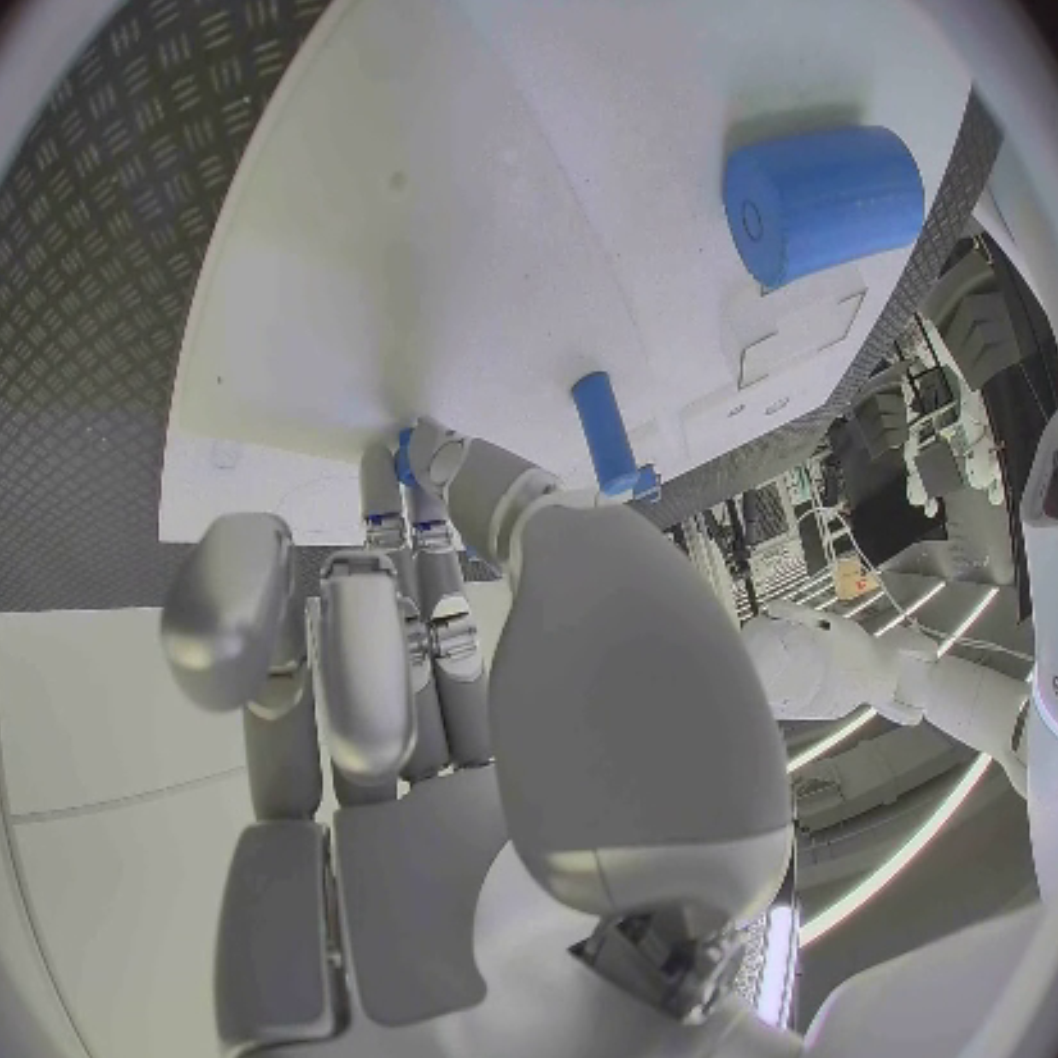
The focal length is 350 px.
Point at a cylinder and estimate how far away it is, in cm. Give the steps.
Location: (605, 434)
Edges: (589, 374), (622, 492)
Apparent size = √((622 - 589)² + (492 - 374)²) = 123 px
Physical size ≈ 4.3 cm
Distance = focal length · physical size / apparent size = 350 · 4.3 / 123 = 12.2 cm
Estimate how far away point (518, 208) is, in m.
0.07
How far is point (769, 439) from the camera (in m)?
0.32
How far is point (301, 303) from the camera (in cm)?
7.1
